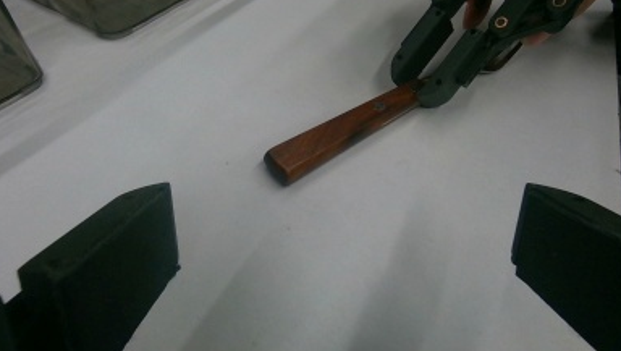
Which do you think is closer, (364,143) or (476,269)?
(476,269)

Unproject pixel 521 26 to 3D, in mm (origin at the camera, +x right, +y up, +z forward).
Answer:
(96, 67, 156)

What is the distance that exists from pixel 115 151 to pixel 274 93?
78 mm

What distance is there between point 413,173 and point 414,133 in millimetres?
26

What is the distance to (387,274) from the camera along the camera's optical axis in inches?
5.12

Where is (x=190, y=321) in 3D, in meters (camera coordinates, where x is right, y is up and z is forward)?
(-0.038, -0.046, 0.112)

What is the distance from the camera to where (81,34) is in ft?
0.614

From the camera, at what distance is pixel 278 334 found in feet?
0.372

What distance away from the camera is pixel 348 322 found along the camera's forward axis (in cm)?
11.8

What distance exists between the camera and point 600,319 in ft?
0.187

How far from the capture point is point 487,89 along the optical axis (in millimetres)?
204

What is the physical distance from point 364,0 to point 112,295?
247 millimetres

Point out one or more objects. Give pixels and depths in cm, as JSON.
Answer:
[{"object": "reddish-brown wooden handle", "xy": [337, 133], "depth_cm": 15.7}]

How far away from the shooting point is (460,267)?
135 mm

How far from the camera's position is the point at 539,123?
0.192 meters

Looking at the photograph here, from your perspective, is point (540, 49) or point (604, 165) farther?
point (540, 49)

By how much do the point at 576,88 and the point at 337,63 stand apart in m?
0.153

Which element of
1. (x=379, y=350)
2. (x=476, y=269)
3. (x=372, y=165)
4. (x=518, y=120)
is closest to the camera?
(x=379, y=350)
